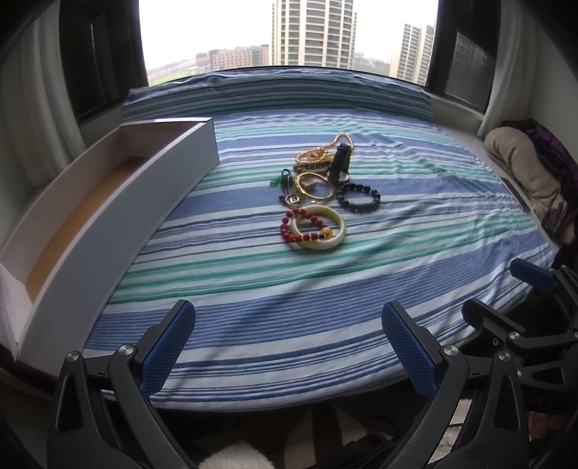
the black watch near (340, 162) rearward offset from the striped bed near (289, 289) = 9.7 centimeters
depth at the long white open box near (108, 202) = 20.4 centimeters
proximity winner the spot at (251, 90) vs the spot at (234, 241) = The spot at (234, 241)
the spot at (435, 217) camera distance = 33.6 centimeters
the spot at (298, 250) → the black watch near (340, 162) length = 16.9 centimeters
depth at the spot at (227, 114) = 60.6 centimeters
